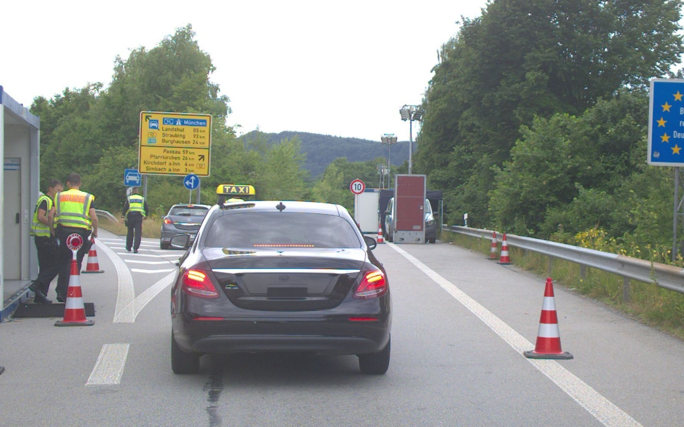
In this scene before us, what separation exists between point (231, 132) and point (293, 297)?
6520 centimetres

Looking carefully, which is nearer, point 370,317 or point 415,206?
point 370,317

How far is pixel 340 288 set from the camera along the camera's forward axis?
33.3ft

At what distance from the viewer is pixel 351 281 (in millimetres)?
10172

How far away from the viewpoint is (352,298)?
10.0m

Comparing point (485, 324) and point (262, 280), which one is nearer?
point (262, 280)

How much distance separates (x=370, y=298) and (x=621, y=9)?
4198cm

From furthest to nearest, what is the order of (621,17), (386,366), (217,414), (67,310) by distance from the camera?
1. (621,17)
2. (67,310)
3. (386,366)
4. (217,414)

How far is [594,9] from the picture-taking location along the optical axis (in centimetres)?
5030

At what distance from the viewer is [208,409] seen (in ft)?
31.0

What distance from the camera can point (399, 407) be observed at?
960cm

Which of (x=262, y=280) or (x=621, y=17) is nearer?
(x=262, y=280)

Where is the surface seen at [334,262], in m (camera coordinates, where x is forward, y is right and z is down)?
(10.08, -0.06, 0.38)

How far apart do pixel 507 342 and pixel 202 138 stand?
48.3m

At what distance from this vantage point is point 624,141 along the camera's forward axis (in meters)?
33.6

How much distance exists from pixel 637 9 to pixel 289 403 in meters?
44.8

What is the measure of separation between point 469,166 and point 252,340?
57869 millimetres

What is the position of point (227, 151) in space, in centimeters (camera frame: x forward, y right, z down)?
(7462, -651, -352)

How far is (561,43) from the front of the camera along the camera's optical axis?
50.5 metres

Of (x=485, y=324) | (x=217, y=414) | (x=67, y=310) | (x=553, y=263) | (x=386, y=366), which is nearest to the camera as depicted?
(x=217, y=414)

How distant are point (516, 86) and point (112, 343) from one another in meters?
39.0

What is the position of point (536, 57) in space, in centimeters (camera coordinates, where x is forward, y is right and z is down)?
(5202, 769, -614)

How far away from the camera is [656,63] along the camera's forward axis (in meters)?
50.4
